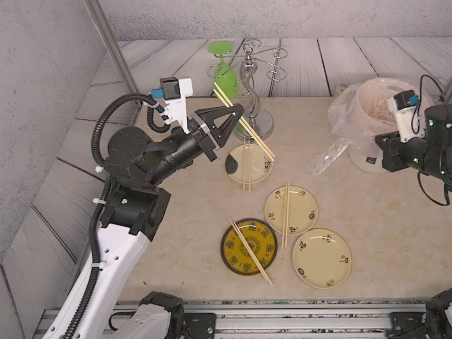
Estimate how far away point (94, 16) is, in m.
0.975
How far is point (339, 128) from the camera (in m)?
0.899
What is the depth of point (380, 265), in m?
0.847
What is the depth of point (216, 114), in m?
0.556
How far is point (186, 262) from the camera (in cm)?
85.3
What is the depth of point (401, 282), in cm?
81.7
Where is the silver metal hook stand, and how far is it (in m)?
(251, 51), 0.910 m
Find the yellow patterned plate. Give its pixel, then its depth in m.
(261, 239), 0.886 m
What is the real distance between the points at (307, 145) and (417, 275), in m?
0.484
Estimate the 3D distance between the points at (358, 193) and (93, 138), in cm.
77.5
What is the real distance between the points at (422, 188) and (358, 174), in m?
0.433
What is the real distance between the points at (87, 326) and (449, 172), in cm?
53.2
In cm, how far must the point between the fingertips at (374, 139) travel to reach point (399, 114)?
11.1
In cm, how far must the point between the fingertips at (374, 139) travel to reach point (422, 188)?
14.9
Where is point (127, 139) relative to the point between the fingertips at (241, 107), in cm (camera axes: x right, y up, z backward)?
-15.0, -5.2, 12.3
